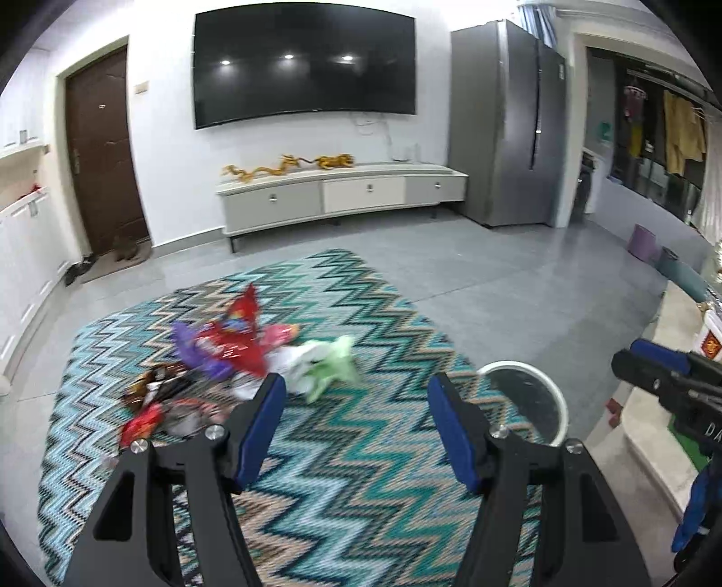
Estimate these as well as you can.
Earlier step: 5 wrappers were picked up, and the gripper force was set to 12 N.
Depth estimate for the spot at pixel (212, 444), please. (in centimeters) 6.6
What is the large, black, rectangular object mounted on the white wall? It is a flat-screen television.
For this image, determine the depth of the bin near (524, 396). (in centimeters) 56.0
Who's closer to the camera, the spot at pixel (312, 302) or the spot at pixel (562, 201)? spot at pixel (312, 302)
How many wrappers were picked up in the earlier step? In the earlier step, 5 wrappers were picked up.
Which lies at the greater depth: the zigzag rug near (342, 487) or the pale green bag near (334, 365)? pale green bag
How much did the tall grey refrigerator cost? I can't tell the refrigerator's price from a photo.
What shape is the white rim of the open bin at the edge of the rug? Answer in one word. Round
